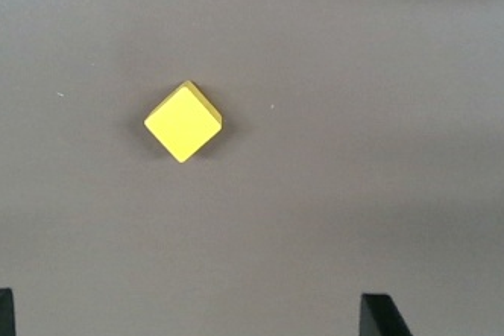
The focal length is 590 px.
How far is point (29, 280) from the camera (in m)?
0.579
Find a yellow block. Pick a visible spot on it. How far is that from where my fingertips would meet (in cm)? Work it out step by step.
Where the fingertips would meet: pixel (192, 307), depth ≈ 16.4 cm
Yellow block: pixel (185, 120), depth ≈ 50.5 cm
Ahead = object depth - fingertip depth = 50.5 - 16.4 = 34.1 cm
Right of the fingertips ≈ -2.8 cm
Down from the fingertips ≈ -3.6 cm
Distance = √(ahead² + right² + down²) = √(34.1² + (-2.8)² + (-3.6)²) = 34.4 cm
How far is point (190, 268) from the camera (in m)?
0.578
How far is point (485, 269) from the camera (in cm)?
57.9
